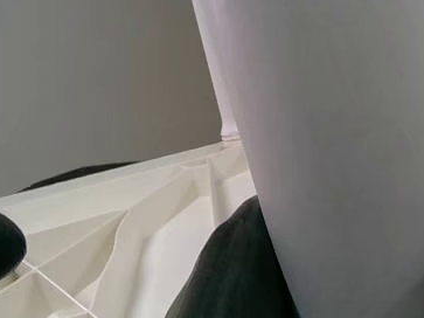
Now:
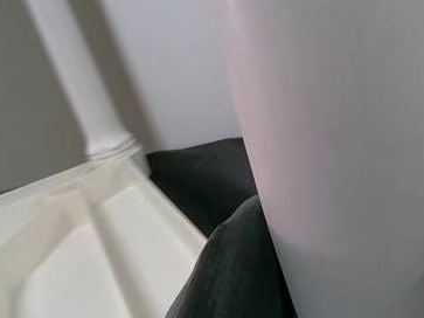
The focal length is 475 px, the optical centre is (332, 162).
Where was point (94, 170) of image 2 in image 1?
[224, 149]
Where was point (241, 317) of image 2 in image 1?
on the gripper
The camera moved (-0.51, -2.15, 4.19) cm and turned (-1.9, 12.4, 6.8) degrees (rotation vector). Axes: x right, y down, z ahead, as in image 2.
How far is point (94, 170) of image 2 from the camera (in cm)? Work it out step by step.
Match in image 1: (224, 149)
Lens distortion: small
Corrected for the turn = (224, 149) rotated by (1.9, -12.4, -6.8) degrees = (107, 152)
Parallax in y = 152 - 170 = -18 px
Pixels from centre = 152 - 162 = -10 px
Depth = (focal length * move down - pixels from centre * move ahead) / parallax = (475 * (-2.15) - (-10) * 4.19) / (-18) = (-1021.25 - (-41.9)) / (-18) = -979.35 / (-18) = 54.4 cm
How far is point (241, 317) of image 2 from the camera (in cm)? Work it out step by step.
Match in image 1: it moves with the camera, so can't triangulate
Depth ≈ 6.2 cm
